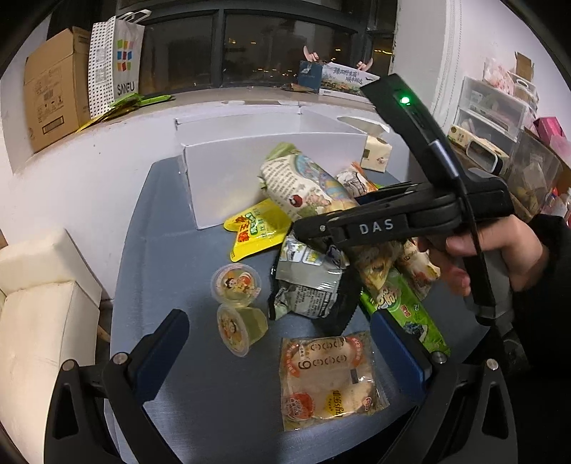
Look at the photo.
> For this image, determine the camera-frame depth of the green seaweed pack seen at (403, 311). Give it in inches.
7.9 in
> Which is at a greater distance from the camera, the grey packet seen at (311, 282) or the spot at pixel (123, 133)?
the spot at pixel (123, 133)
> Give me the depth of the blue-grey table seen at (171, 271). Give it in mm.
230 mm
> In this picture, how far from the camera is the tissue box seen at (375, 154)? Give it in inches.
17.7 in
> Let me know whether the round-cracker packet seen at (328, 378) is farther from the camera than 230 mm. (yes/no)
no
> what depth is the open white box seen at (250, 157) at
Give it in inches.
9.7 in
